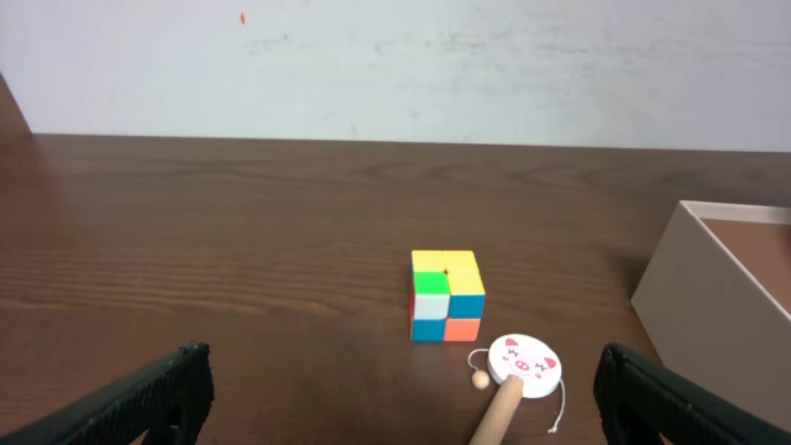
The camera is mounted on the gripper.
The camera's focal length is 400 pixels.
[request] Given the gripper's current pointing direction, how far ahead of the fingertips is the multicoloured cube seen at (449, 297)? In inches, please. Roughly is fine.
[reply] 6 inches or so.
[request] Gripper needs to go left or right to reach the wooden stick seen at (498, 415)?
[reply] Right, no doubt.
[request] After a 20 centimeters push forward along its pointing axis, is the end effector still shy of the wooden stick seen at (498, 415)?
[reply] Nope
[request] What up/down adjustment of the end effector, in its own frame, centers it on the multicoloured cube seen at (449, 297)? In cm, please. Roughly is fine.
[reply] Shift 10 centimeters down.
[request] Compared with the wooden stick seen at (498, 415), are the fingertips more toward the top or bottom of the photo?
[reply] The fingertips are nearer the top of the photo than the wooden stick seen at (498, 415).
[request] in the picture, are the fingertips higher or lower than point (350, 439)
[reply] In the picture, the fingertips appear higher than point (350, 439).
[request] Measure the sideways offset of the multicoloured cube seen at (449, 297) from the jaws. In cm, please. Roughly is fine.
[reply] Maybe 3 centimeters to the right.
